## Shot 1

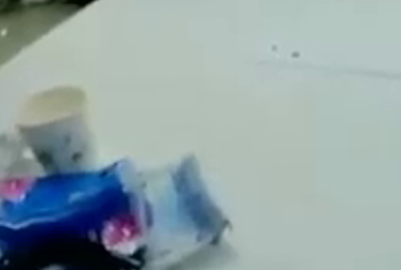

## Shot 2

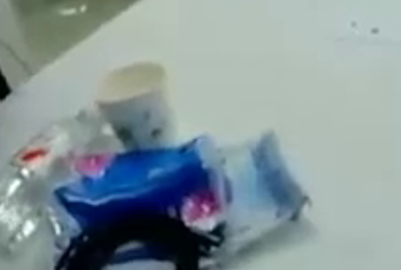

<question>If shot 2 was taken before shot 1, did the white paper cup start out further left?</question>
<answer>no</answer>
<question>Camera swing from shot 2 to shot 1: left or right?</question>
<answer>right</answer>
